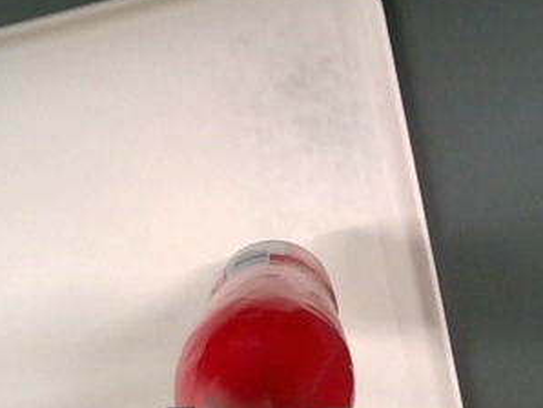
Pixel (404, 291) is 0.0 cm above the work surface.
